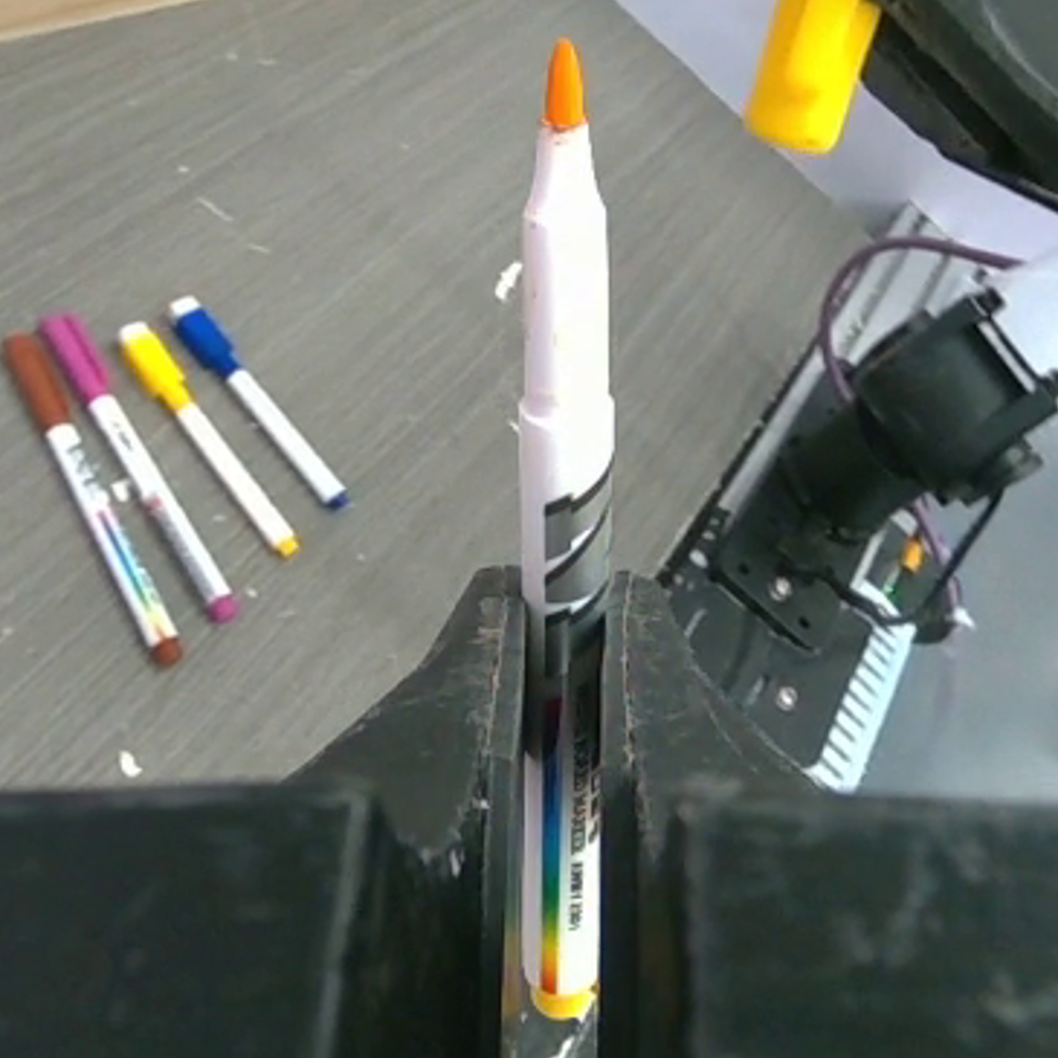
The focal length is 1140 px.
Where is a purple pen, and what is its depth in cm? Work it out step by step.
Position in the image: (65, 331)
Opposite edges: (56, 315), (226, 619)
Span in pixels = √((226 - 56)² + (619 - 315)²) = 348 px
Real span ≈ 13.9 cm
Distance = focal length · real span / span in pixels = 1140 · 13.9 / 348 = 45.5 cm
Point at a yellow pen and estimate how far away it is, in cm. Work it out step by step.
Position in the image: (149, 360)
Opposite edges: (126, 325), (284, 554)
Span in pixels = √((284 - 126)² + (554 - 325)²) = 278 px
Real span ≈ 11.3 cm
Distance = focal length · real span / span in pixels = 1140 · 11.3 / 278 = 46.3 cm
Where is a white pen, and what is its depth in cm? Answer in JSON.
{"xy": [566, 415], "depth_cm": 11.6}
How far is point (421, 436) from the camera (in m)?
0.52
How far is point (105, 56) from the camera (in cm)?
53.3
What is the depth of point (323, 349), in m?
0.51
